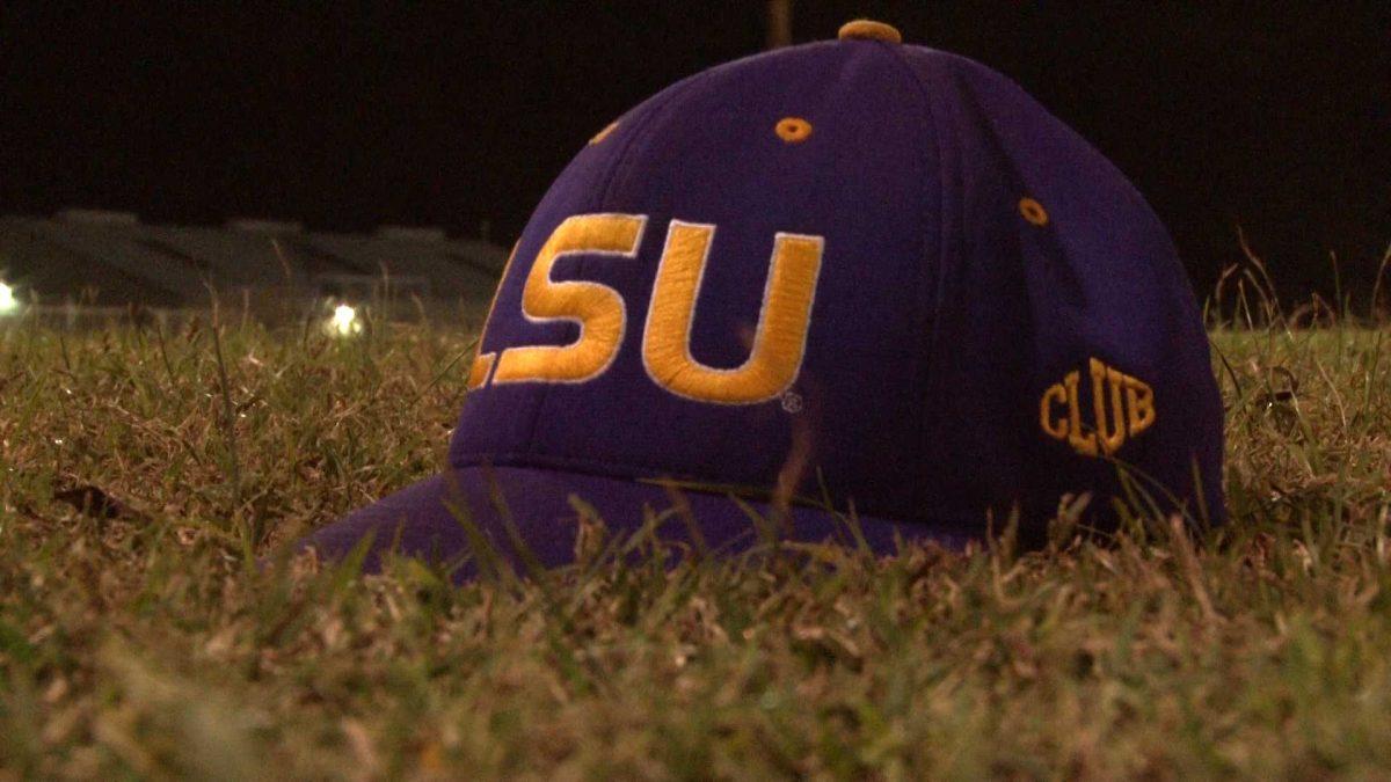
dist the cap brim at column 555, row 523 to the gold embroidered club logo at column 1101, row 413 (centimeters) = 15.5
the spot at pixel column 612, row 457 camera depth (centimeters) = 64.7
the cap brim at column 555, row 523 z-depth (centimeters) = 63.7
range to the lsu logo at column 661, row 315 (centimeters) = 65.6
lens-to-letter u at column 767, row 334 distance (centimeters) = 64.8
camera depth of the purple baseball cap at column 822, row 327 (centimeters) = 64.8
